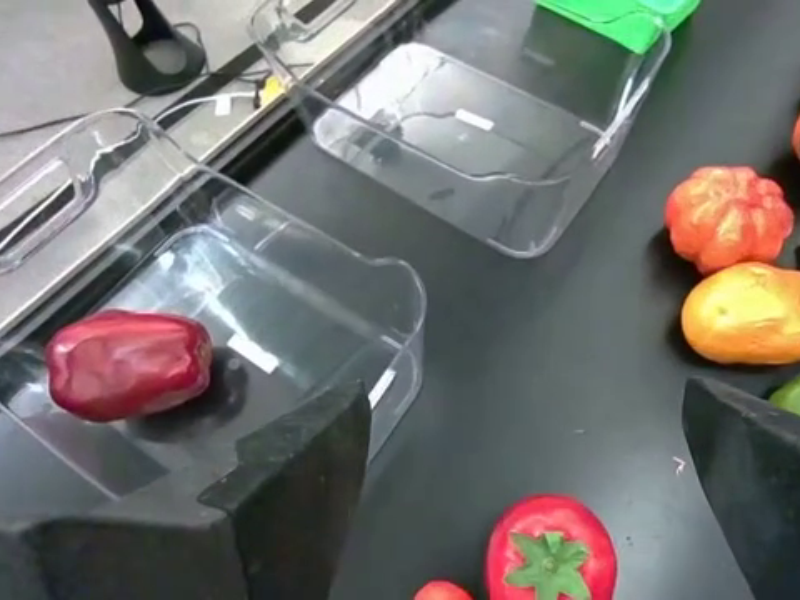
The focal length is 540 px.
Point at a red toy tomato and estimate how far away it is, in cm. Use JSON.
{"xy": [552, 559], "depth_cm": 25.9}
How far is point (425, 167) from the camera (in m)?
0.357
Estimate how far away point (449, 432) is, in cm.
34.8
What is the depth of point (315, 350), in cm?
37.1
